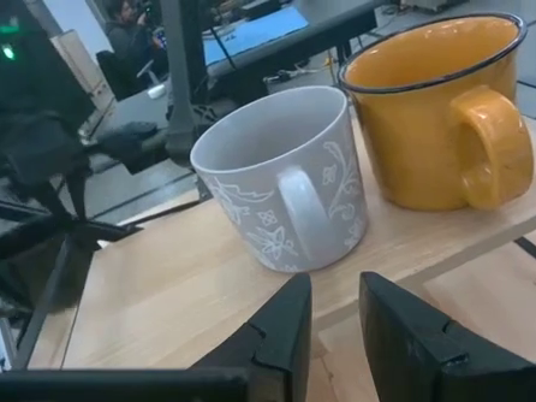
Question: Hauling the glossy yellow-orange mug seen at (x=430, y=82) over to the white mug seen at (x=275, y=164), which side of the glossy yellow-orange mug seen at (x=430, y=82) is the trailing side, left or right?
Answer: right

Question: If this photo were printed on clear film and viewed from the front, would the glossy yellow-orange mug seen at (x=430, y=82) be on the left or right of the white mug seen at (x=275, y=164)?
Answer: right

